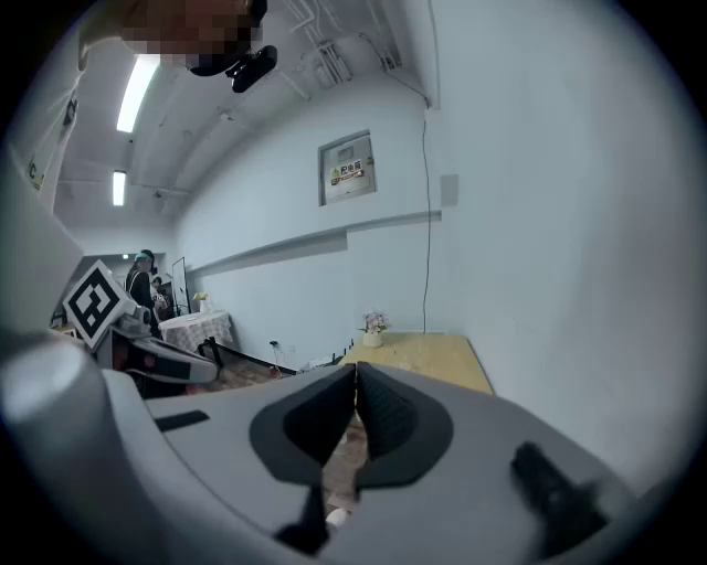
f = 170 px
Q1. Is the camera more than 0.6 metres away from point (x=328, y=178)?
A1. Yes

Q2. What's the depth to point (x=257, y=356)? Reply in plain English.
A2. 1.94 metres, roughly.

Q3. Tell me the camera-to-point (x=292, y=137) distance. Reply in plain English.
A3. Somewhere near 1.30 metres.

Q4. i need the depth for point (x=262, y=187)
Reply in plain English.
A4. About 1.47 metres from the camera.

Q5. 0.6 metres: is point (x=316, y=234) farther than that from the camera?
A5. Yes

